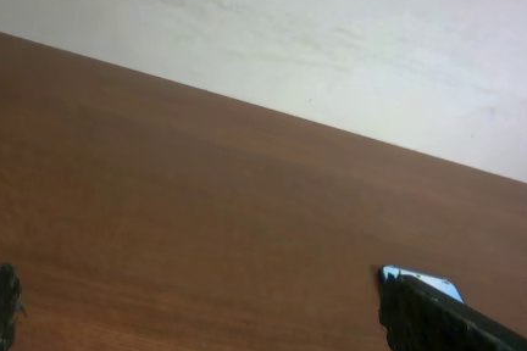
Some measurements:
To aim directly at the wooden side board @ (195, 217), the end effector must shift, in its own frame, down.
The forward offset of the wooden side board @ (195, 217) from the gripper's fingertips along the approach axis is 23.6cm.
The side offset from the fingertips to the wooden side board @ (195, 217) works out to 1.2cm left.
